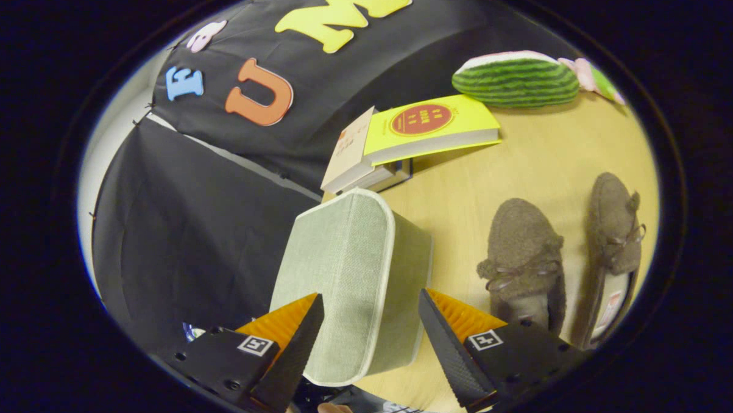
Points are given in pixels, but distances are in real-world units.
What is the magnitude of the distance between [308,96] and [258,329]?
2.392 ft

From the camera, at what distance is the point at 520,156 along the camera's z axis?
247 millimetres

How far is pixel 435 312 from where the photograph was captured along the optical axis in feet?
0.318

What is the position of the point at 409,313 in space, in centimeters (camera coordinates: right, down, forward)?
(5.6, 15.7, 21.4)

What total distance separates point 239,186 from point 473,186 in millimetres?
1065

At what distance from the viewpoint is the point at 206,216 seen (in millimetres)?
792

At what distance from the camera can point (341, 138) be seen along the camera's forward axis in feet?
1.917

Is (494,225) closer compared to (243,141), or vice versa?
(494,225)

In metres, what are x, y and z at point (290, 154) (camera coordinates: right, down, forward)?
(-0.354, -0.284, 0.845)

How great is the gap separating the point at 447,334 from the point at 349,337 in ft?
0.375

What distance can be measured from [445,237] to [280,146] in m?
0.822

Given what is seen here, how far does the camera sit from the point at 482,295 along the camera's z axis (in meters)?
0.201

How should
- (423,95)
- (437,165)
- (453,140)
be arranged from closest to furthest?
(453,140), (437,165), (423,95)

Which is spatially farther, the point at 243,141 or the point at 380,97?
the point at 243,141

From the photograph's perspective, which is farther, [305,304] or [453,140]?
[453,140]

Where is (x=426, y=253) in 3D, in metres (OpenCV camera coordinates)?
(0.092, 0.081, 0.280)

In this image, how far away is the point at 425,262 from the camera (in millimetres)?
271

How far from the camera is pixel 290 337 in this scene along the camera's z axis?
7.1 centimetres

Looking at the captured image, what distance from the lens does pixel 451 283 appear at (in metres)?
0.246

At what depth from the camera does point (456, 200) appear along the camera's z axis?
12.51 inches

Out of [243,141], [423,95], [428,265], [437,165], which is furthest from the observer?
[243,141]

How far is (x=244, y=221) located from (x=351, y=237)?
0.948m

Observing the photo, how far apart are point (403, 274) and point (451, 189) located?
0.207 meters
